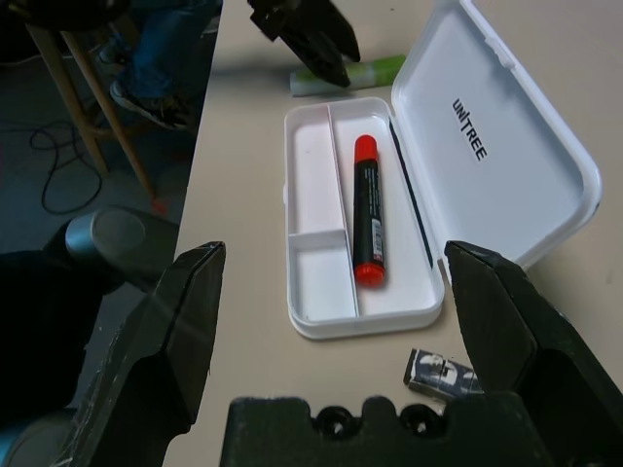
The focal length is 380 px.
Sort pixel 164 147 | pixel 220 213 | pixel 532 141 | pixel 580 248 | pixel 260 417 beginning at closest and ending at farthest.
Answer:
pixel 260 417 < pixel 532 141 < pixel 580 248 < pixel 220 213 < pixel 164 147

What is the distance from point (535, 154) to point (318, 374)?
0.470 feet

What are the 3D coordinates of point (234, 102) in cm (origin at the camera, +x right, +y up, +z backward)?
(-6.7, 12.2, -35.7)

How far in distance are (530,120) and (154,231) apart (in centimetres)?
42.2

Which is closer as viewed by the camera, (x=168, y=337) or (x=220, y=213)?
(x=168, y=337)

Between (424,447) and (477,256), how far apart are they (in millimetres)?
61

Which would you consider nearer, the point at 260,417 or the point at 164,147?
the point at 260,417

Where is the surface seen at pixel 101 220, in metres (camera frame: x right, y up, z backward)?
(-0.236, 0.015, -0.440)

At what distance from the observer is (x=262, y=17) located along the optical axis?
289 mm

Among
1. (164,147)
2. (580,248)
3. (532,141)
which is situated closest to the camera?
(532,141)

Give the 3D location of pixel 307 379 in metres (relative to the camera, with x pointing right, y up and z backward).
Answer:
(0.001, -0.073, -0.190)

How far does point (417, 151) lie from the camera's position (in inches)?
10.42

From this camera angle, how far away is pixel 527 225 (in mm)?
164

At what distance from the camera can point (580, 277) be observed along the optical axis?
204 mm

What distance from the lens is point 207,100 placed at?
0.365 m

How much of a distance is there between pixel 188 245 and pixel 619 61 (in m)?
0.389

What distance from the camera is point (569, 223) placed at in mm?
141

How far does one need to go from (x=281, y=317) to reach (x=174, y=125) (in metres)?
1.120

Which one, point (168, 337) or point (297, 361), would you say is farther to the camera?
point (297, 361)

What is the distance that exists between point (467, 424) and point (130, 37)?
1.247 meters

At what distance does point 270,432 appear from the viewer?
0.057m

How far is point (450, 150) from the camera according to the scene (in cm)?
23.2

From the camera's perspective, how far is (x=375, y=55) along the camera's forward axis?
1.243ft
